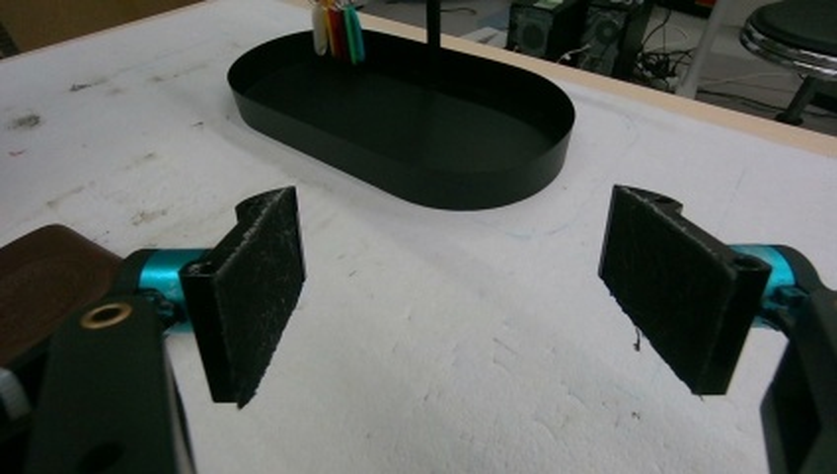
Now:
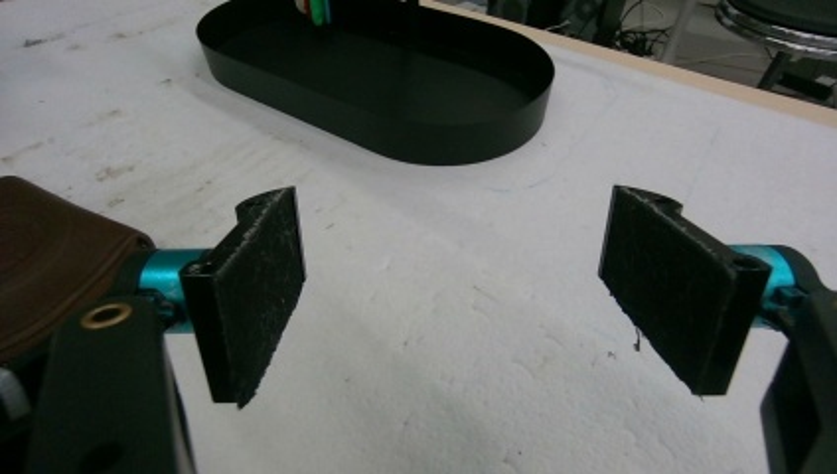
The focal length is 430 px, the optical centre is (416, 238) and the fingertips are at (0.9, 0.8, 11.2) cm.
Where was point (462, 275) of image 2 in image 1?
[483, 326]
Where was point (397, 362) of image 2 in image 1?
[417, 418]
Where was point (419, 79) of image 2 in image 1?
[440, 122]
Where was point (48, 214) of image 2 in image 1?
[87, 263]
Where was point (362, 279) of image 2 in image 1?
[383, 329]
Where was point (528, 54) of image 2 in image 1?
[549, 96]
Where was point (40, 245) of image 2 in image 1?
[80, 295]
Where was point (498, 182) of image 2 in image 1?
[519, 228]
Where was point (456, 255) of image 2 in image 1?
[477, 305]
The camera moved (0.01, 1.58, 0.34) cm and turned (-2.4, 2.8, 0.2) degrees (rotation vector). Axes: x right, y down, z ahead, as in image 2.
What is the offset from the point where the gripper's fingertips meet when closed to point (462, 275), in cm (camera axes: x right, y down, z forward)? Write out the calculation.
In image 1: (483, 326)
Lens distortion: small
Corrected for the turn = (483, 326) rotated by (2.4, -2.8, -0.2) degrees = (461, 307)
Shift in y = 307 - 275 = 32 px
Pixels from centre = 307 - 238 = 69 px
Depth = (focal length * move down - pixels from centre * move ahead) / shift = (430 * 1.58 - 69 * 0.34) / 32 = (679.4 - 23.46) / 32 = 655.94 / 32 = 20.5 cm
Right of the camera = (x - centre x) * depth / focal length = (462 - 416) * 20.5 / 430 = 2.2 cm
Down from the camera = (y - centre y) * depth / focal length = (275 - 238) * 20.5 / 430 = 1.8 cm
Offset = (right, down, depth) - fingertips = (2.2, 1.8, 20.5) - (0.9, 0.8, 11.2) = (1.3, 1.0, 9.3) cm
Would closing now pinch that exact spot? no
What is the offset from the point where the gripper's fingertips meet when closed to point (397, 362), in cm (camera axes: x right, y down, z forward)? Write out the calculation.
In image 1: (417, 418)
Lens distortion: small
Corrected for the turn = (417, 418) rotated by (2.4, -2.8, -0.2) degrees = (397, 397)
Shift in y = 397 - 362 = 35 px
Pixels from centre = 397 - 238 = 159 px
Depth = (focal length * move down - pixels from centre * move ahead) / shift = (430 * 1.58 - 159 * 0.34) / 35 = (679.4 - 54.06) / 35 = 625.34 / 35 = 17.9 cm
Right of the camera = (x - centre x) * depth / focal length = (397 - 416) * 17.9 / 430 = -0.8 cm
Down from the camera = (y - centre y) * depth / focal length = (362 - 238) * 17.9 / 430 = 5.2 cm
Offset = (right, down, depth) - fingertips = (-0.8, 5.2, 17.9) - (0.9, 0.8, 11.2) = (-1.7, 4.4, 6.7) cm
Would closing now pinch that exact spot? no
